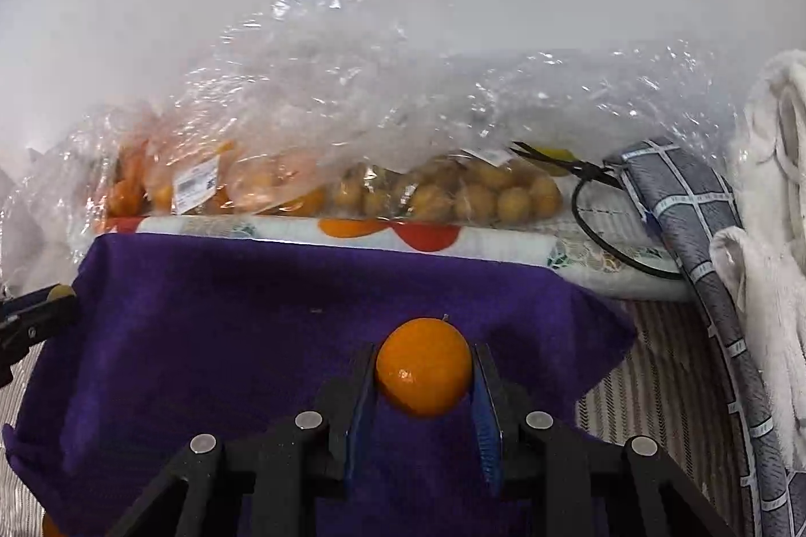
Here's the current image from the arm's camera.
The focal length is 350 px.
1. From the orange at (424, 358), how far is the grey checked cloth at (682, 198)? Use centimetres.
about 16.7 cm
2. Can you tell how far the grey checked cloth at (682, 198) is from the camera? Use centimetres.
about 15.6 cm
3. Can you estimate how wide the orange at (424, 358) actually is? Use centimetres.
about 3.0 cm
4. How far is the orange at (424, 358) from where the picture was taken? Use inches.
about 4.0 in
